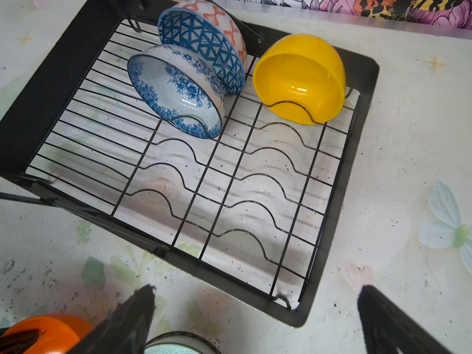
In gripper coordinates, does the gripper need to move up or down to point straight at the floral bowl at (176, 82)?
up

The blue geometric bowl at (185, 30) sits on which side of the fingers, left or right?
left

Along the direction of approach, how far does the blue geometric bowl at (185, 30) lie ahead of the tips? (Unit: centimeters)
20.9 cm

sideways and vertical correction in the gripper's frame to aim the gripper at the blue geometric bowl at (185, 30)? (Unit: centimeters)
7.4 cm left, 12.0 cm up

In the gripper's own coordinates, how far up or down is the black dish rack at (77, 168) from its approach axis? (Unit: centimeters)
3.7 cm down

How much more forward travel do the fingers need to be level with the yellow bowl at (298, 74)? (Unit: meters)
0.226 m

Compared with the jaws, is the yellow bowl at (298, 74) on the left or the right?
right

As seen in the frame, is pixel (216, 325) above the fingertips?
no

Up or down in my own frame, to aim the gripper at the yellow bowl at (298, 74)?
up

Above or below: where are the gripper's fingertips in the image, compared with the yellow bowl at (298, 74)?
below

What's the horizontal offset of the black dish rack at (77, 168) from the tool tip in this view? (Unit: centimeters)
25.9 cm left

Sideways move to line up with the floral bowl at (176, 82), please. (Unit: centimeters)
10.4 cm left

